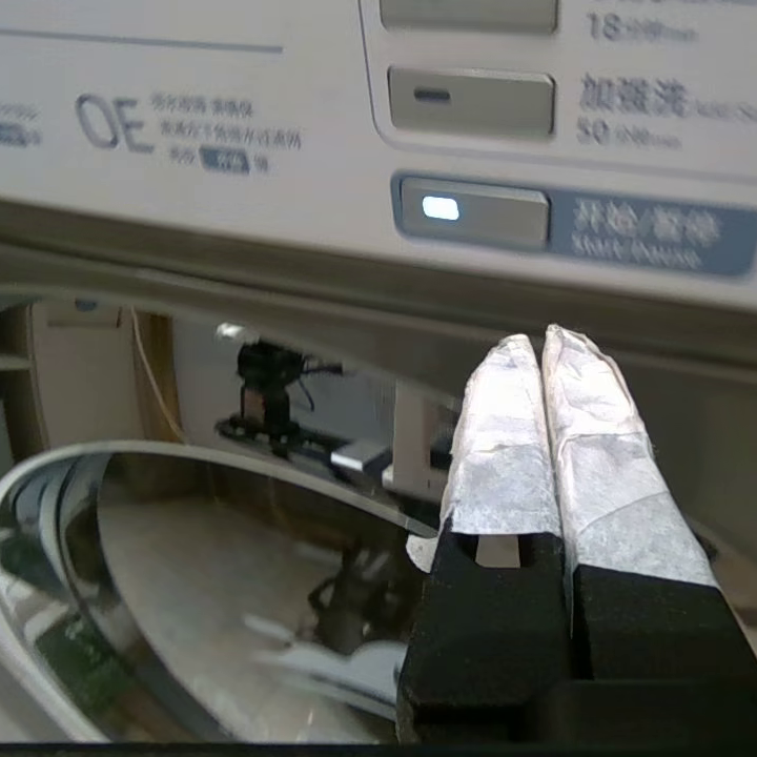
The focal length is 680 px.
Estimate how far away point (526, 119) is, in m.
0.118
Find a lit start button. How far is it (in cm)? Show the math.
Pixel: (472, 211)
Opposite edges: (399, 205), (548, 223)
Apparent size = √((548 − 399)² + (223 − 205)²) = 150 px
True size ≈ 3.0 cm
Distance = focal length × true size / apparent size = 680 × 3.0 / 150 = 13.6 cm
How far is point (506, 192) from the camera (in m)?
0.128
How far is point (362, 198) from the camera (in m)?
0.137
